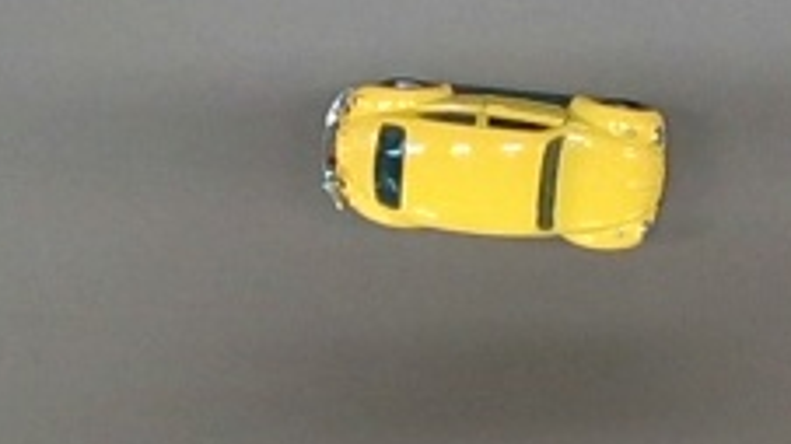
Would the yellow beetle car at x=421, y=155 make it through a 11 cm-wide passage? Yes.
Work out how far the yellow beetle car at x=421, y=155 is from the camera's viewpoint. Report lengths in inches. 16.4 in.
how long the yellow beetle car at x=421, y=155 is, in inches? 4.2 in.
